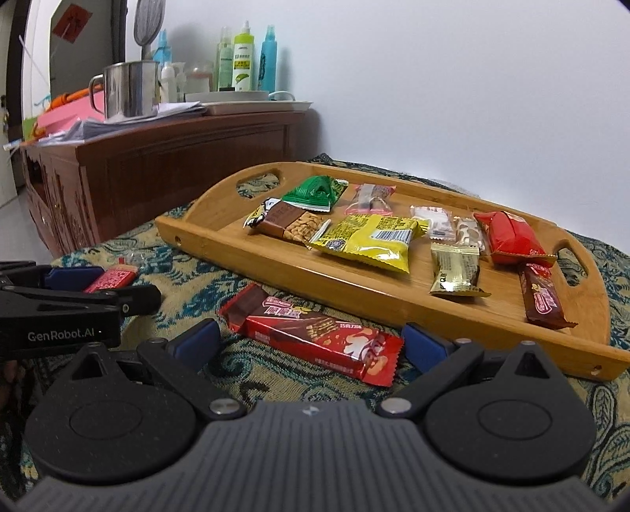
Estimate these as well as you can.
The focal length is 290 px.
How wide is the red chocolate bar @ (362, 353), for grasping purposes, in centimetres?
2.4 centimetres
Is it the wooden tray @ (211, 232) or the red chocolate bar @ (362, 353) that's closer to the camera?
The red chocolate bar
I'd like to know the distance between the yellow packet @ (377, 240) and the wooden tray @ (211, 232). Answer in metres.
0.120 metres
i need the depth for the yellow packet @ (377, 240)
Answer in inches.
8.0 inches
